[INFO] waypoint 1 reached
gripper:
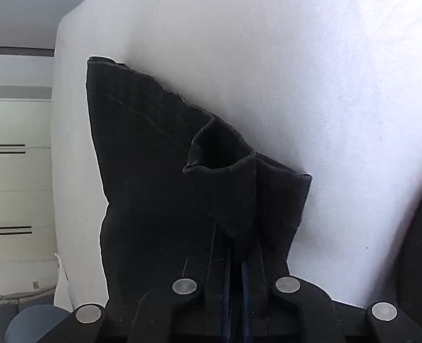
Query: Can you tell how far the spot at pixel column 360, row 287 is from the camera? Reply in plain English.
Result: The spot at pixel column 360, row 287 appears at a camera distance of 4.7 inches.
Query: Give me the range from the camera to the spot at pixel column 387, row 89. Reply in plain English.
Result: The distance from the camera to the spot at pixel column 387, row 89 is 3.9 inches.
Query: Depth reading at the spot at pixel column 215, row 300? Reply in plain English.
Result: The spot at pixel column 215, row 300 has a depth from the camera of 3.2 inches.
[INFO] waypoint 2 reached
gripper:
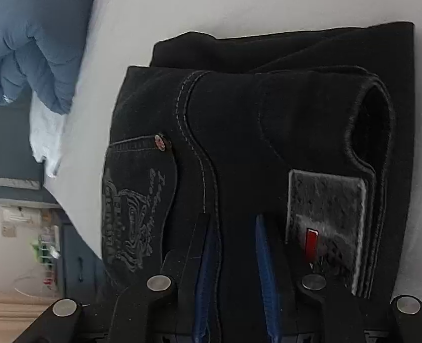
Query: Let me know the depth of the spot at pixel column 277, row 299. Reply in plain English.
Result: Looking through the camera, the spot at pixel column 277, row 299 is about 3.0 inches away.
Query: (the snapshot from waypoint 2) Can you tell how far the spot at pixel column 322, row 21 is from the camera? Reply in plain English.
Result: The distance from the camera to the spot at pixel column 322, row 21 comes out to 5.6 inches.
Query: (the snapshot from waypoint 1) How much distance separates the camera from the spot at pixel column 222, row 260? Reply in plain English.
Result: Looking through the camera, the spot at pixel column 222, row 260 is about 3.9 inches away.
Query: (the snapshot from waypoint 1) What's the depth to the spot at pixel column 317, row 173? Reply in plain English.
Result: The z-distance from the camera to the spot at pixel column 317, row 173 is 4.7 inches.
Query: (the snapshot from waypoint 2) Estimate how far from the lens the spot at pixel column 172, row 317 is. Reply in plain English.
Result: The distance between the lens and the spot at pixel column 172, row 317 is 2.8 inches.
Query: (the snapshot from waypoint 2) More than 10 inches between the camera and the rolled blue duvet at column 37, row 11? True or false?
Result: true
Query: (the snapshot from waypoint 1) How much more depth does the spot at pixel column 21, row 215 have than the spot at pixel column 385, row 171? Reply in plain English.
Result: The range offset of the spot at pixel column 21, row 215 beyond the spot at pixel column 385, row 171 is 124.5 inches.
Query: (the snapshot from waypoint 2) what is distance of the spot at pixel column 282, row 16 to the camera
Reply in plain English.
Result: The camera is separated from the spot at pixel column 282, row 16 by 6.5 inches.
